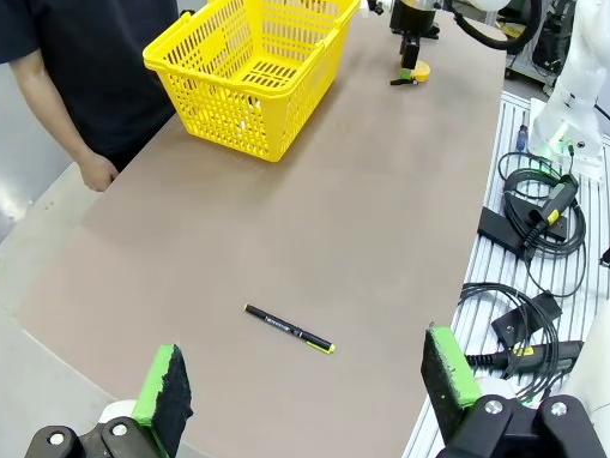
**Question:** Let me know the depth of the surface at <91, 302>.
**Answer:** 58.1 centimetres.

**Question:** In this image, which is closer: the surface at <193, 208> or the surface at <77, 416>?
**Answer:** The surface at <193, 208>.

**Question:** Give me the depth of the surface at <542, 269>.
**Answer:** 79.8 centimetres.

**Question:** between the surface at <25, 64> and the surface at <533, 194> which is further from camera
**Answer:** The surface at <533, 194>.

**Question:** How far do you reckon the surface at <533, 194> is from the surface at <542, 269>?
**Answer:** 19.3 centimetres.

**Question:** Tell me the distance from the camera to the surface at <68, 22>.
**Answer:** 62.0 centimetres.

